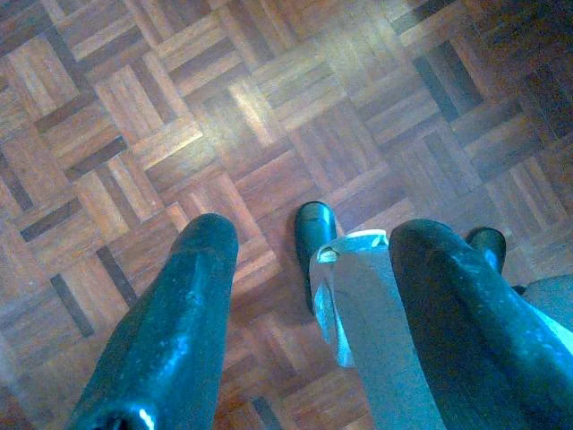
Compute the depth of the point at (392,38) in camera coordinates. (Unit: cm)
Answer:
About 64.8 cm
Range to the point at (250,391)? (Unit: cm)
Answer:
About 67.1 cm
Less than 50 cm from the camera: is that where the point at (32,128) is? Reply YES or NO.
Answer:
NO
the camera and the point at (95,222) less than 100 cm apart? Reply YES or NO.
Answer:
YES
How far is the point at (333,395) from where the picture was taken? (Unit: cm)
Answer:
About 67.0 cm
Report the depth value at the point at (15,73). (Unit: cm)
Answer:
About 66.6 cm
